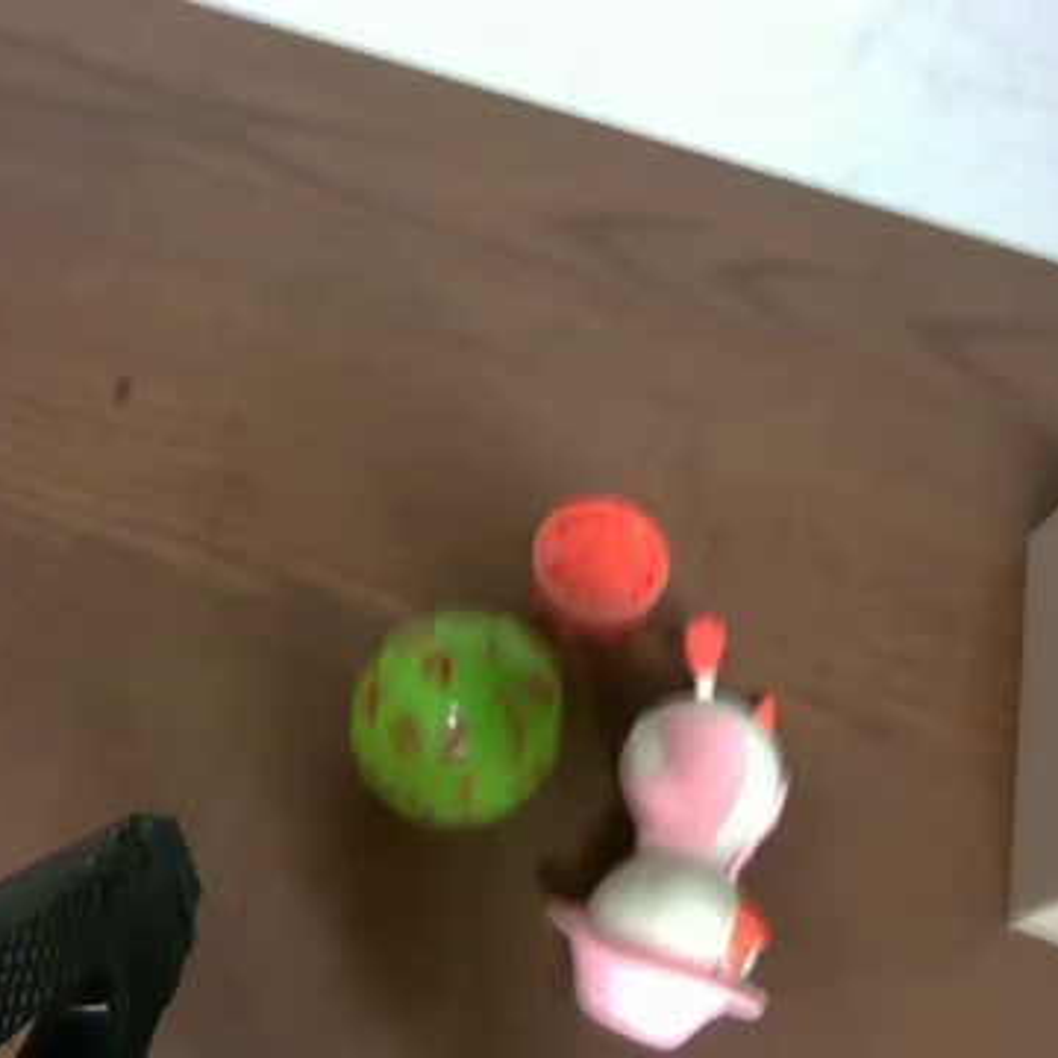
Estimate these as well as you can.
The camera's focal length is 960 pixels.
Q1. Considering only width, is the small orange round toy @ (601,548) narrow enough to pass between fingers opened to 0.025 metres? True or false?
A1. False

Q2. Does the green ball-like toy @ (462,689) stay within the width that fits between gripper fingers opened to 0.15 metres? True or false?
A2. True

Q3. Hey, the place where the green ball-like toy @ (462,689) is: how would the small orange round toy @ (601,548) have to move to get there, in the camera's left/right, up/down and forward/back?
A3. Left 0.037 metres / down 0.039 metres / back 0.088 metres

